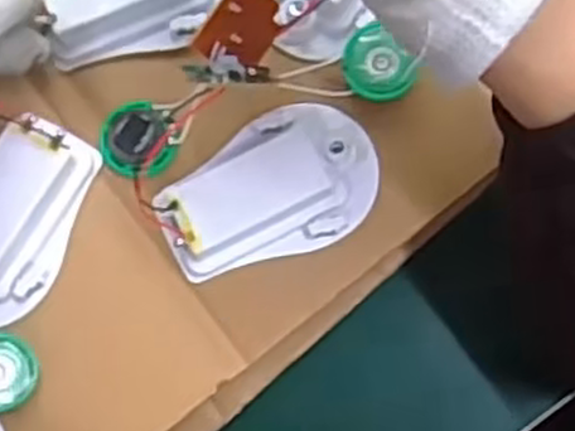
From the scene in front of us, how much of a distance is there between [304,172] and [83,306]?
94mm

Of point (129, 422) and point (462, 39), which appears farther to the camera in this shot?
point (129, 422)

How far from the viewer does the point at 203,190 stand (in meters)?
0.33

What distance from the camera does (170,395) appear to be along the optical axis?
1.081 feet

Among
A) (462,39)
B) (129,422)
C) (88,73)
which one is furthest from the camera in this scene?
(88,73)

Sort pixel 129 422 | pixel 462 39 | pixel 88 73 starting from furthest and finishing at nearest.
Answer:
1. pixel 88 73
2. pixel 129 422
3. pixel 462 39

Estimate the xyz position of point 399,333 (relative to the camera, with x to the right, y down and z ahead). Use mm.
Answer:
(44, 46, 360)

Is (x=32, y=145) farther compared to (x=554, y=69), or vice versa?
(x=32, y=145)

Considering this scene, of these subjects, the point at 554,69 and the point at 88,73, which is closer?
the point at 554,69

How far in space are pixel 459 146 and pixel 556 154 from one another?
0.07m

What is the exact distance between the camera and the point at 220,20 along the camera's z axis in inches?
13.02

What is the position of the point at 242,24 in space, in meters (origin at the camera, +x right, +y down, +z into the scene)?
(-0.016, -0.067, 0.335)

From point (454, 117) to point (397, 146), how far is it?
2.3 centimetres

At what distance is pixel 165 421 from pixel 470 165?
14.2 cm

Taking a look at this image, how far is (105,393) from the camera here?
33.1 cm

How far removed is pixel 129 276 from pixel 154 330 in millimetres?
22

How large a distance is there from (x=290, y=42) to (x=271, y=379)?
0.13 m

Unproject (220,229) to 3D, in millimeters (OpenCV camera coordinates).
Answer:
(-23, 5, 328)

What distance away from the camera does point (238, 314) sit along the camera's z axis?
337 mm

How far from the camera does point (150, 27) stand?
352mm

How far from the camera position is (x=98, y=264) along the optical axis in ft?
1.12

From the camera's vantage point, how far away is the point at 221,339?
1.094ft

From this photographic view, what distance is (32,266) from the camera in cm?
33.9
